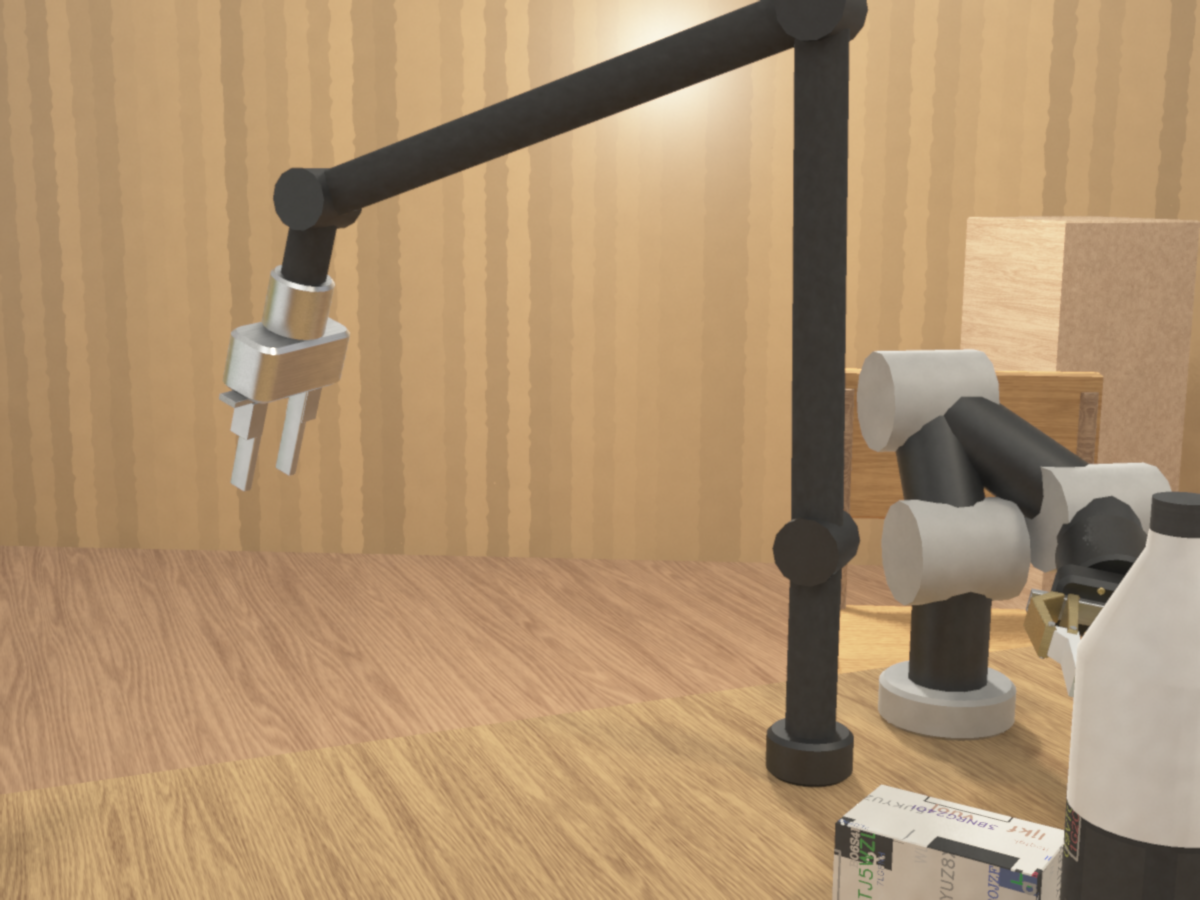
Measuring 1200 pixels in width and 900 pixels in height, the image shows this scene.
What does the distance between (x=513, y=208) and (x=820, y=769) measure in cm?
334.2

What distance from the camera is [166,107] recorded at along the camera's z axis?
14.094 feet

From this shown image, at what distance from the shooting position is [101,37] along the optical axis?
427.0 centimetres

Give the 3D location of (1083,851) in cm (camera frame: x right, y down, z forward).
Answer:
(23.5, 19.5, 70.9)

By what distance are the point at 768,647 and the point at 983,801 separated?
2.55 meters

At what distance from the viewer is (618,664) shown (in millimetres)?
3502

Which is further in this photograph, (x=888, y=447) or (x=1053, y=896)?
(x=888, y=447)

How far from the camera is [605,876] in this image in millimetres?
975

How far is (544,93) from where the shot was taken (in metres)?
1.12

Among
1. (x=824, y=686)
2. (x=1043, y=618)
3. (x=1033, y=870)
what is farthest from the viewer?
(x=824, y=686)

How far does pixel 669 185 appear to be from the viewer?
4.25 m

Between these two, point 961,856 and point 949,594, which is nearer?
point 961,856

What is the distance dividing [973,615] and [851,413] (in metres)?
1.12

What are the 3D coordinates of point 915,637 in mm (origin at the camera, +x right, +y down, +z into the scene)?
(268, 160, 1244)

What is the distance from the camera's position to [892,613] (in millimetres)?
2353

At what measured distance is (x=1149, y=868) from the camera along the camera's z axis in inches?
26.92

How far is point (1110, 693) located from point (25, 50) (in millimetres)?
4284

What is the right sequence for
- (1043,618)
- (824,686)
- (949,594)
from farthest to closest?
1. (949,594)
2. (824,686)
3. (1043,618)

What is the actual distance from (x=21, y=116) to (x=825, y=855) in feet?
13.17

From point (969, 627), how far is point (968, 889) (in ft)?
1.31

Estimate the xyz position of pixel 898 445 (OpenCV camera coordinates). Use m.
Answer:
(0.257, -0.004, 1.260)

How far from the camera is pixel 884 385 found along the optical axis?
125.7 cm
